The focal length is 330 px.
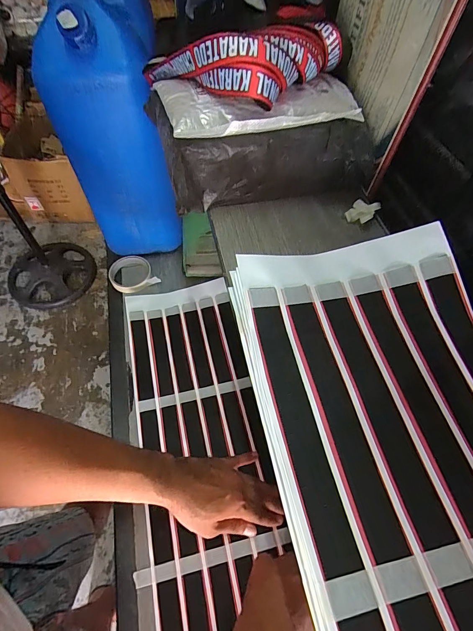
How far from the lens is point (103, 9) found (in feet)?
1.550

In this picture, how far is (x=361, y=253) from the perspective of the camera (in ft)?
1.093

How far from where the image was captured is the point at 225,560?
45.8 cm

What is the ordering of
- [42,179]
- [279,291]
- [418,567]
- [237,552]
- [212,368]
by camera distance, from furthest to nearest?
1. [42,179]
2. [212,368]
3. [237,552]
4. [279,291]
5. [418,567]

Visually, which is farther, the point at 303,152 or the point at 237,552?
the point at 237,552

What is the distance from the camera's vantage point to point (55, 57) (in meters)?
0.444

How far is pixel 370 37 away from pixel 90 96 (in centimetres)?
38.5

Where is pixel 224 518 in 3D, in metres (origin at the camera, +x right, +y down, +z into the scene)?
(-0.016, 0.256, 0.420)

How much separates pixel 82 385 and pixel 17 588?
1.068 metres

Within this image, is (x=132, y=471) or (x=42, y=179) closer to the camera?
(x=132, y=471)

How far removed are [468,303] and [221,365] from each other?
0.397 metres

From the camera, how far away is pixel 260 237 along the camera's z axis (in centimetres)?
38.8

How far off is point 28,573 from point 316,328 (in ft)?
1.682

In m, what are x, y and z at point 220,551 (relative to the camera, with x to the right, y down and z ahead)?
(-0.022, 0.328, 0.462)

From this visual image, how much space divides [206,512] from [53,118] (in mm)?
650

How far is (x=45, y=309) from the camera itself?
1.630m

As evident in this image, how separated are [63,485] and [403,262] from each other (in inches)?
15.50

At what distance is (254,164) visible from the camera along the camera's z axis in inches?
14.89

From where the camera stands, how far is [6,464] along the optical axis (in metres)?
0.279

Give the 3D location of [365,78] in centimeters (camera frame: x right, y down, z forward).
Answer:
(15.5, -28.6, 40.2)

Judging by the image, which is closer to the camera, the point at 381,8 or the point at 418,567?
the point at 418,567

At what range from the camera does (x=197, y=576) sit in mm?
448

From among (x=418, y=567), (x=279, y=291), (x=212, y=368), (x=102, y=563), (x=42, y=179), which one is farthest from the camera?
(x=42, y=179)
